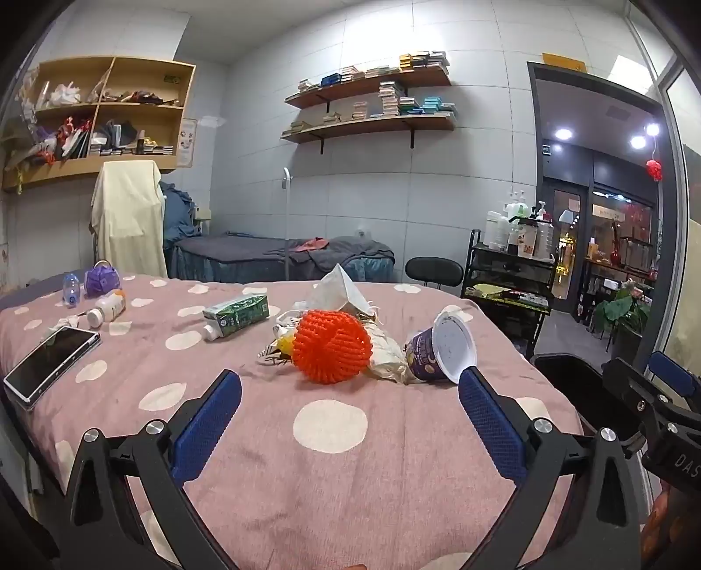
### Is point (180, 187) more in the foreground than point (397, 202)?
no

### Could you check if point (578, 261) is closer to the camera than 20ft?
yes

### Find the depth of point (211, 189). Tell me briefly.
The camera sees point (211, 189) at a depth of 8.6ft.

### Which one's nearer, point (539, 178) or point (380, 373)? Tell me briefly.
Point (539, 178) and point (380, 373) differ in depth, and the closer of them is point (380, 373).

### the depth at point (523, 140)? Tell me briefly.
Point (523, 140) sits 3.4ft from the camera.

